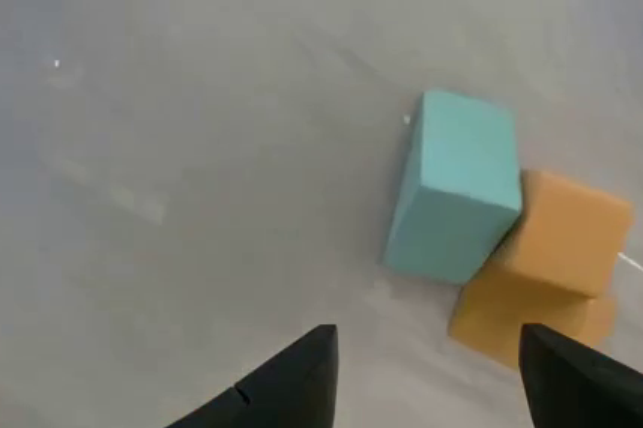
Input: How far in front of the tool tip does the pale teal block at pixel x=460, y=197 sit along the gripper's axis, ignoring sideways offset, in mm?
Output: 30
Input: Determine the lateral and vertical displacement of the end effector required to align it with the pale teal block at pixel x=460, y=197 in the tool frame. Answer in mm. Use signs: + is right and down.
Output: [7, -27]
